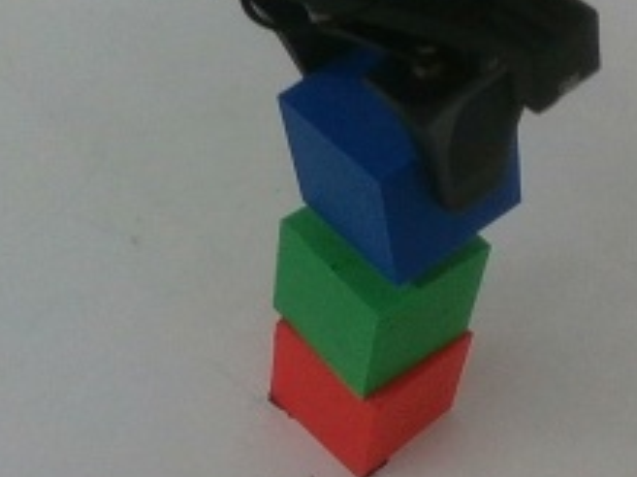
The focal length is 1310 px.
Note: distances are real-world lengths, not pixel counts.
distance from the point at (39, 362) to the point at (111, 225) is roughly 2.9 in
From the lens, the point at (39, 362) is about 20.0 in away.
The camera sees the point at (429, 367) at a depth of 18.2 in.
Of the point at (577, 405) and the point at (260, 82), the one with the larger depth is the point at (260, 82).
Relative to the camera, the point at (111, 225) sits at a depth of 21.8 in.
